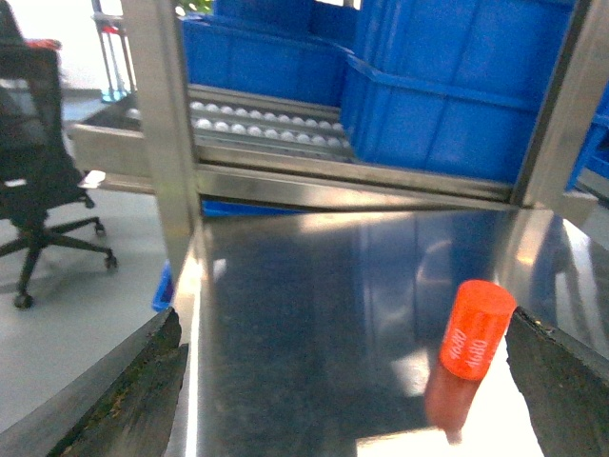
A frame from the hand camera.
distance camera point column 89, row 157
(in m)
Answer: 0.607 m
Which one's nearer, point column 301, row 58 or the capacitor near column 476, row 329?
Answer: the capacitor near column 476, row 329
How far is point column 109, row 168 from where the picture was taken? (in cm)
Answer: 62.1 cm
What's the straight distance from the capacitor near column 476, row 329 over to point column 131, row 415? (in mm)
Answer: 309 mm
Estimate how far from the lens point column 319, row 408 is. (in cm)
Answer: 32.3 cm
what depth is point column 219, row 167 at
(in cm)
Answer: 61.9 cm
